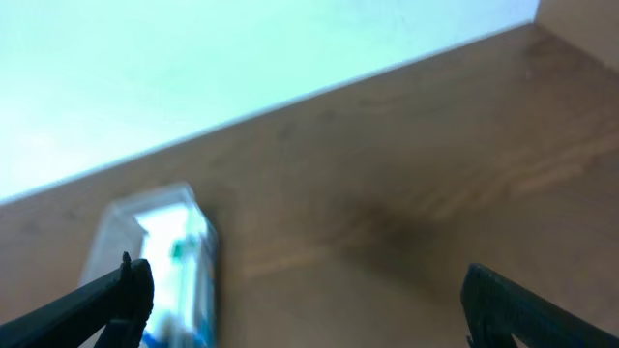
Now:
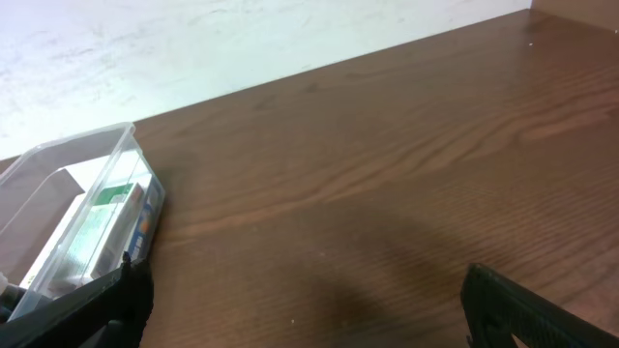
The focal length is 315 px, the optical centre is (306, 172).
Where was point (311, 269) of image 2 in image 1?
[347, 309]
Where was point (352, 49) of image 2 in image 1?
[363, 69]
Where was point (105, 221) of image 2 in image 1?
[185, 275]
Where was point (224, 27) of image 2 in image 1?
[245, 60]
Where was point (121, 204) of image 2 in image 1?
[193, 258]
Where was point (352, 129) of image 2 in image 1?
[369, 169]
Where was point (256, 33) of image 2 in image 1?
[275, 63]
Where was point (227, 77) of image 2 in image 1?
[248, 102]
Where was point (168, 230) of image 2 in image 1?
[227, 269]
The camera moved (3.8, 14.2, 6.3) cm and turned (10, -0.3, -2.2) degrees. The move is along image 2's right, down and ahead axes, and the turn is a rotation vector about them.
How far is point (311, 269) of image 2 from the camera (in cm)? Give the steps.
Same point in image 1: (347, 309)
Lens distortion: small
Corrected for the turn = (347, 309) rotated by (-10, 0.3, 2.2) degrees = (346, 382)
Shift in y = 382 - 269 = 113 px
Pixels from centre = 382 - 172 = 210 px
Depth = (focal length * move down - pixels from centre * move ahead) / shift = (315 * 14.2 - 210 * 6.3) / 113 = (4473 - 1323) / 113 = 3150 / 113 = 27.9 cm
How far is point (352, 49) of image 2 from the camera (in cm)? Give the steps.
Same point in image 1: (363, 69)
Lens distortion: small
Corrected for the turn = (363, 69) rotated by (-10, 0.3, 2.2) degrees = (365, 129)
Shift in y = 129 - 49 = 80 px
Pixels from centre = 129 - 172 = -43 px
Depth = (focal length * move down - pixels from centre * move ahead) / shift = (315 * 14.2 - (-43) * 6.3) / 80 = (4473 - (-270.9)) / 80 = 4743.9 / 80 = 59.3 cm
